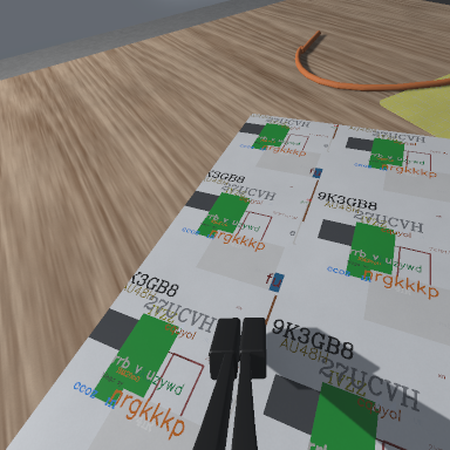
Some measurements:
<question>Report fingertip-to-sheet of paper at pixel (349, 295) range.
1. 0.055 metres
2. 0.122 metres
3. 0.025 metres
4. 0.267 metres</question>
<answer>1</answer>
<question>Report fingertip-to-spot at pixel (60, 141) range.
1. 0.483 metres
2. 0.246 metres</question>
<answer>2</answer>
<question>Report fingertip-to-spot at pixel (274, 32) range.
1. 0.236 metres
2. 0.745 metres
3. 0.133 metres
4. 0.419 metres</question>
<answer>4</answer>
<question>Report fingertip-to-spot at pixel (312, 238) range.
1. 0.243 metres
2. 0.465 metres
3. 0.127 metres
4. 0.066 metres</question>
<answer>4</answer>
